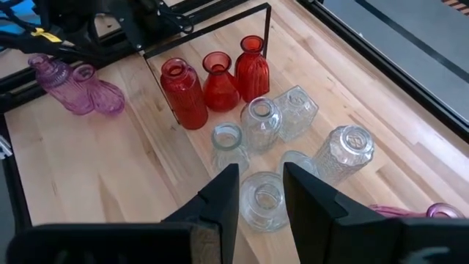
Prompt: Suppose the rounder fluted red vase at (220,84) was accidentally set down in the pink vase at (106,95)'s spot. To return it, should it go left or right in this view?
Response: Right

Prompt: Measured horizontally, which is nearer the right border of the photo: the rounder fluted red vase at (220,84) or the pink vase at (106,95)?
Response: The rounder fluted red vase

